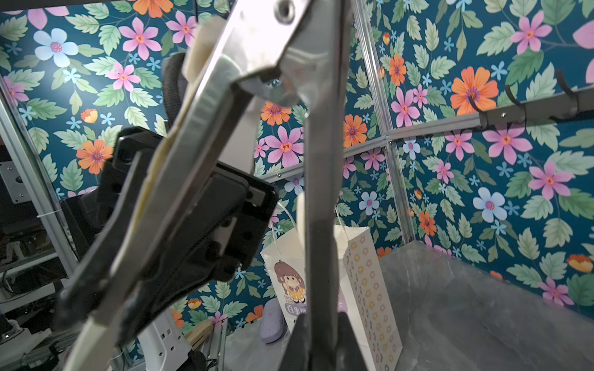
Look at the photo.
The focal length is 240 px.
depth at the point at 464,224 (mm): 657
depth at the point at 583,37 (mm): 327
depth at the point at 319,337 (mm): 71
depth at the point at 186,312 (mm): 801
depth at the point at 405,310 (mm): 581
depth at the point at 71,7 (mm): 690
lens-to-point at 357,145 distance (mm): 848
